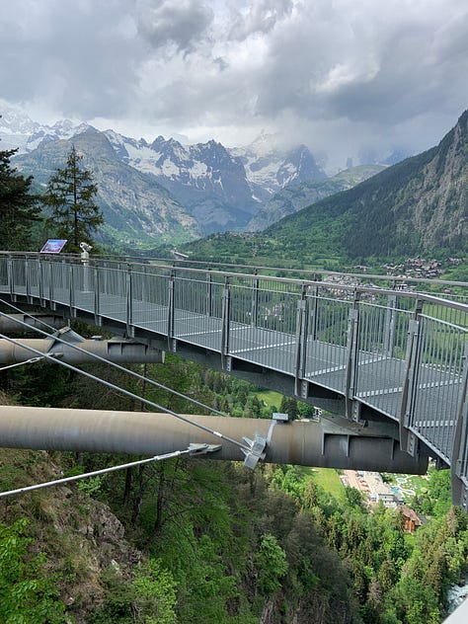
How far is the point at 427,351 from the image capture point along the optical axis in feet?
17.3

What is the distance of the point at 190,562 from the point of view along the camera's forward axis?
18734mm

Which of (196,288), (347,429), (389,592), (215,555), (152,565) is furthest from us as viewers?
(389,592)

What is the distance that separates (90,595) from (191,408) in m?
10.5

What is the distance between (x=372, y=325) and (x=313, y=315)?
1.22m

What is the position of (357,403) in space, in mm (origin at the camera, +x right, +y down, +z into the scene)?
(1729, 1275, 6363)

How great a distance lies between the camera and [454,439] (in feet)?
13.5

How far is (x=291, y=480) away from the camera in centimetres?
7931

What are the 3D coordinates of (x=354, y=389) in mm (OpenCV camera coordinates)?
(1705, 1092, 6426)

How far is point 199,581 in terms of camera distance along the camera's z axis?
18.1 metres

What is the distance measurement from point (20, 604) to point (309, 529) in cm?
4053

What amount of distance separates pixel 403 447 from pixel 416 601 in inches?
2552

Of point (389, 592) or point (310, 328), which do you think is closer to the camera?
point (310, 328)

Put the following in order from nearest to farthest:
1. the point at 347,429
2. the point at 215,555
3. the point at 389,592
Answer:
the point at 347,429 < the point at 215,555 < the point at 389,592

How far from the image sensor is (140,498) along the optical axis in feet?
61.3

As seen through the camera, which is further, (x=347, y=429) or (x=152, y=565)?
(x=152, y=565)

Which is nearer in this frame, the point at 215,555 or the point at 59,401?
the point at 59,401

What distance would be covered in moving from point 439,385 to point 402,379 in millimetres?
1261

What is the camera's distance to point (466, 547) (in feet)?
219

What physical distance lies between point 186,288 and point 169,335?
111cm

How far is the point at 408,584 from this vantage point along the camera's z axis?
5794cm

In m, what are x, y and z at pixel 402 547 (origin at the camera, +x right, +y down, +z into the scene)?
(25.78, 36.06, 69.81)

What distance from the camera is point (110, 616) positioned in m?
10.0
